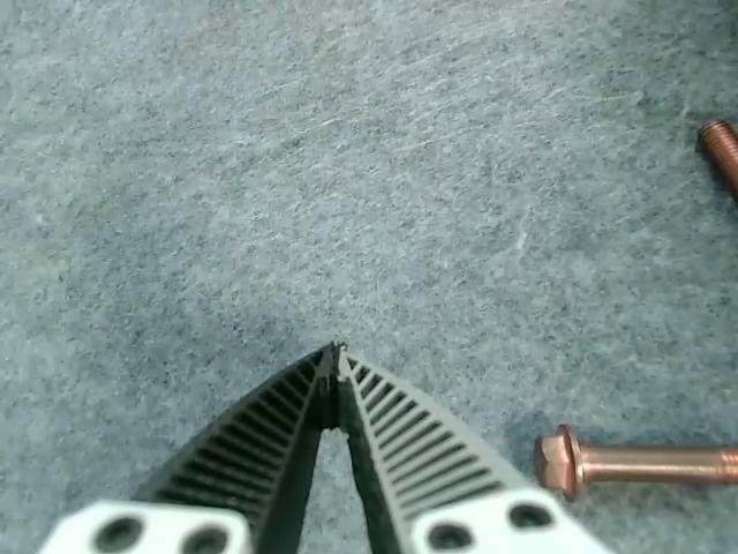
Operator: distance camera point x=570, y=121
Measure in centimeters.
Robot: About 18.9 centimeters.
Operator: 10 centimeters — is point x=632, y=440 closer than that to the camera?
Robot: Nope
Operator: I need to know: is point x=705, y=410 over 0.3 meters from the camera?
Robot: Nope
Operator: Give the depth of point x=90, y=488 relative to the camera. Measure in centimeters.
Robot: That's 18.3 centimeters.
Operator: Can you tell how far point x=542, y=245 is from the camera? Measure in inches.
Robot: Estimated at 7.0 inches.
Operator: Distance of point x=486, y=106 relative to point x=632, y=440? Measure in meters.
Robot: Close to 0.125 meters.
